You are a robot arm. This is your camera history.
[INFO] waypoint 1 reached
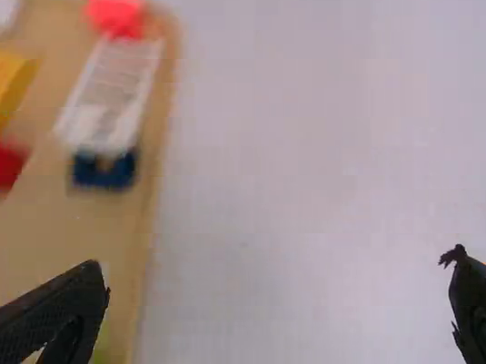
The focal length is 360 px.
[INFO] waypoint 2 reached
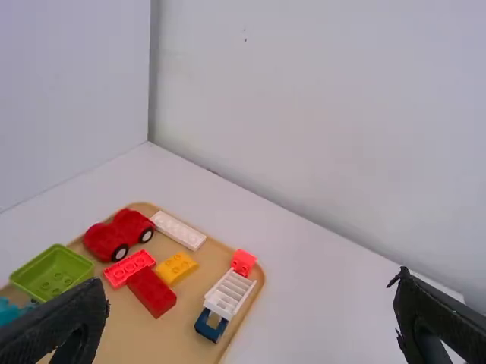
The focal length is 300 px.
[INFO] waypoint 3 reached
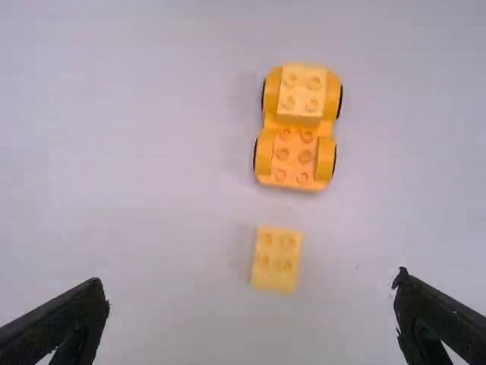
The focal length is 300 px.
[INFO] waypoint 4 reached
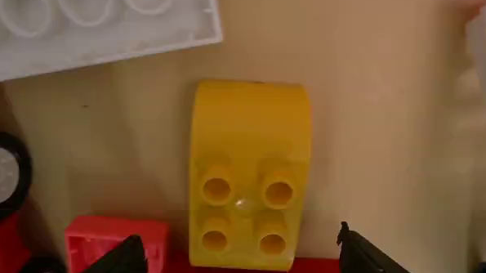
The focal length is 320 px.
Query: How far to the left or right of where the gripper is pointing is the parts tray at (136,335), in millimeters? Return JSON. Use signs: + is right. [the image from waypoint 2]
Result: {"right_mm": -136}
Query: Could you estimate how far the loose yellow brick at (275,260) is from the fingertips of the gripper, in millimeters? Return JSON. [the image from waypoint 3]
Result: {"estimate_mm": 118}
